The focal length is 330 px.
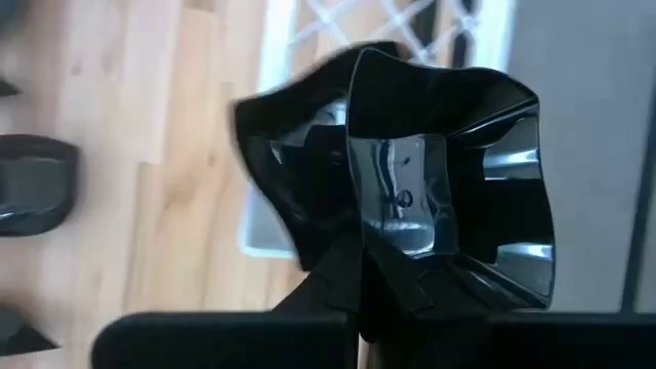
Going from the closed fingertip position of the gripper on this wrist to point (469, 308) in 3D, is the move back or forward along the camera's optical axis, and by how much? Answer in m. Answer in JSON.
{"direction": "back", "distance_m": 0.050}

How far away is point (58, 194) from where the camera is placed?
29.5 centimetres

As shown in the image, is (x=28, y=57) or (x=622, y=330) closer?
(x=622, y=330)

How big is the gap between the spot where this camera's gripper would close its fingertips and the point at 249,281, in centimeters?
25.6

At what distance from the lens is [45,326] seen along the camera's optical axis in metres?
0.310

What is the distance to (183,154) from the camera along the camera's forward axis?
31.9 cm

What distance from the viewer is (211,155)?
323mm

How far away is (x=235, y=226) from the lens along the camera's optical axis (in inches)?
13.01

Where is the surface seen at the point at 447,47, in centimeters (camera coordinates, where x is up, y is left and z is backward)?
(14.2, -12.4, -34.1)

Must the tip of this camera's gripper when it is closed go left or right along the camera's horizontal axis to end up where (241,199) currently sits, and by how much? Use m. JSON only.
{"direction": "left", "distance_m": 0.096}

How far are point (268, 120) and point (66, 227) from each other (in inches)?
11.45

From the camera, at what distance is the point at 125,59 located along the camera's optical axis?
1.004 ft

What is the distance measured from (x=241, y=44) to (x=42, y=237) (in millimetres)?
260

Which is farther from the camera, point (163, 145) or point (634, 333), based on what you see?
point (163, 145)

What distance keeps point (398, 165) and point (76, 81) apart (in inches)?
12.52

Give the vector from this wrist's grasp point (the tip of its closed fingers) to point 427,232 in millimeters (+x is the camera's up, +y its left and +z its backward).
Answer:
(-1, -33, -33)

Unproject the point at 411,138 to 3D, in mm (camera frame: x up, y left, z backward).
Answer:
(20, -36, -141)

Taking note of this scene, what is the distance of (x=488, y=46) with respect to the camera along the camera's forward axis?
0.344 meters

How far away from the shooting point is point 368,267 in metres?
0.086

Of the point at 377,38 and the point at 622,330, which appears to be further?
the point at 377,38

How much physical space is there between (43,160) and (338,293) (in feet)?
1.088

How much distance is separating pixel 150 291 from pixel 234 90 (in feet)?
0.699

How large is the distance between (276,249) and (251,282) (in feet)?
0.136

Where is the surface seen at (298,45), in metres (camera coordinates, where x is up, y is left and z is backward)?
(0.139, 0.028, -0.329)

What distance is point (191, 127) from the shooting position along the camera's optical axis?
318 mm
